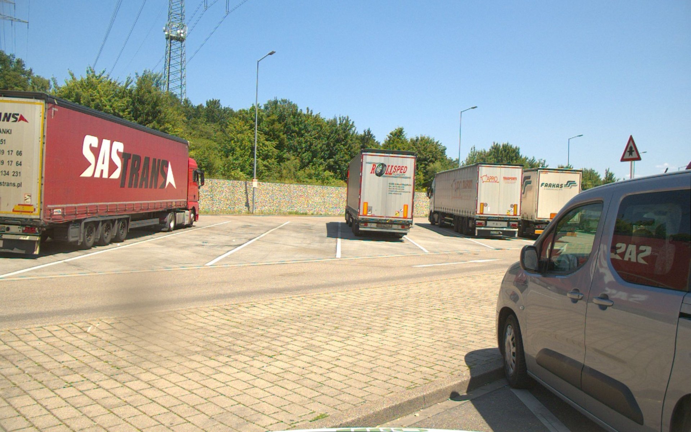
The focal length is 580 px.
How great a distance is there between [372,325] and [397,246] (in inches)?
682

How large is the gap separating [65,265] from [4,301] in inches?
209

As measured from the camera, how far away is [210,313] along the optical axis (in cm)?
750

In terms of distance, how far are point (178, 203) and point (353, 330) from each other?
21.4 m

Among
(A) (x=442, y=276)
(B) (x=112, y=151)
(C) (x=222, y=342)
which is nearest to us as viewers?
(C) (x=222, y=342)

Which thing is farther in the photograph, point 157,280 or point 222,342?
point 157,280

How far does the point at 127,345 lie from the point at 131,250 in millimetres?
13362

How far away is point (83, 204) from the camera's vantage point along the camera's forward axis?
17023mm

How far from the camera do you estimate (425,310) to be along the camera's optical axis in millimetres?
8287

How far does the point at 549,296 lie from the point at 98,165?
53.6 feet

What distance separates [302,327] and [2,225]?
13.2 metres

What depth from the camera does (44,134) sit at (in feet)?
47.6

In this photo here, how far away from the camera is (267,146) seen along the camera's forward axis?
53.4 m

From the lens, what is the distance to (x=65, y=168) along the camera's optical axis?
51.5 feet

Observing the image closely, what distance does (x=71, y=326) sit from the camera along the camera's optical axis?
255 inches

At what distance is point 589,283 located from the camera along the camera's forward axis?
392 cm

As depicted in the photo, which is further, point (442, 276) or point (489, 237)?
point (489, 237)

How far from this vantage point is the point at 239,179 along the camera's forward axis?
50338 millimetres

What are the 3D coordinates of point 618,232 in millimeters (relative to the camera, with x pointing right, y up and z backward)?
(1667, -115, -3628)

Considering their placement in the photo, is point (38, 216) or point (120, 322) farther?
point (38, 216)

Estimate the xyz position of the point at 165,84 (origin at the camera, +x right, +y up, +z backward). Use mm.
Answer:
(-15175, 9946, -47371)

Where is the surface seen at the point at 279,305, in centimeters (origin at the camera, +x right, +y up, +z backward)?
(-101, -125, -823)

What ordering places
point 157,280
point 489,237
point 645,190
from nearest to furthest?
point 645,190 < point 157,280 < point 489,237
